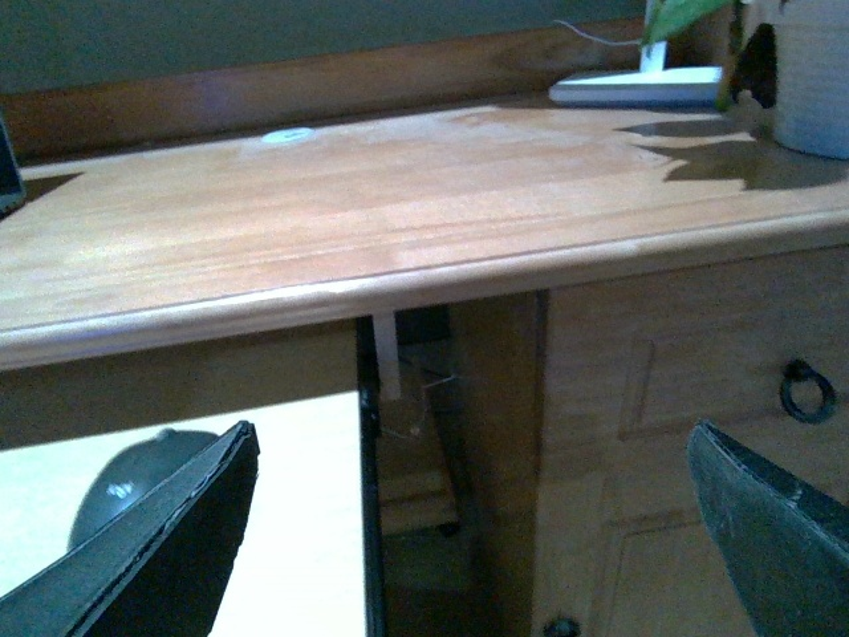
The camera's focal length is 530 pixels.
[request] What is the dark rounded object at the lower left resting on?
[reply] It is resting on a white, flat surface.
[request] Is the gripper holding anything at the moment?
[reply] No, the gripper's fingers are open with nothing between them.
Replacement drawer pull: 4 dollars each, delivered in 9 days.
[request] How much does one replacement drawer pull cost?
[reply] 4 dollars
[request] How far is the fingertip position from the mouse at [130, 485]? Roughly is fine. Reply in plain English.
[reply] Distance from the fingertips to the mouse at [130, 485]: 20 cm.
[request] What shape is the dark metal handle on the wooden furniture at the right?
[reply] A round ring
